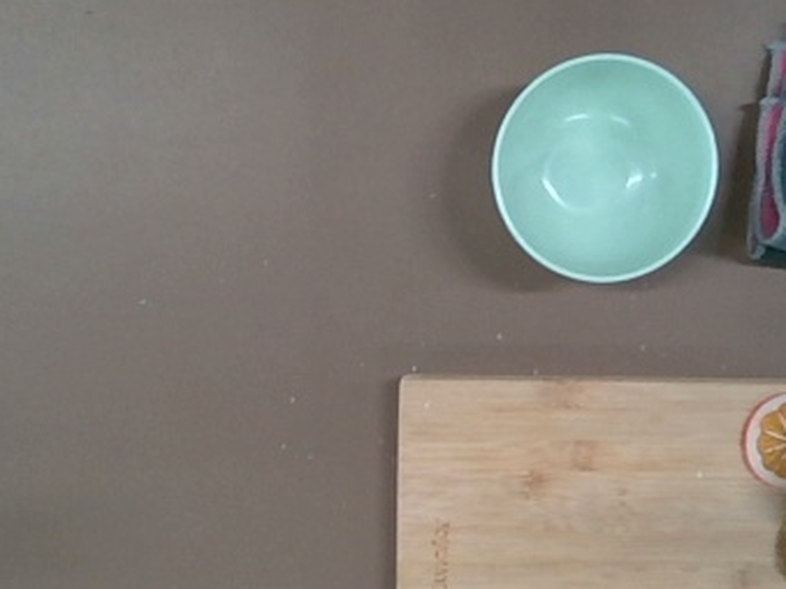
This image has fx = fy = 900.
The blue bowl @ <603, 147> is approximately 12.0 cm in width.
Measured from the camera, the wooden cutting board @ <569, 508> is 53.7 cm away.
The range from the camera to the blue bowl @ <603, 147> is 51.2 cm.
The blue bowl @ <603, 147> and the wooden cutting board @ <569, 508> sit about 21.4 cm from each other.
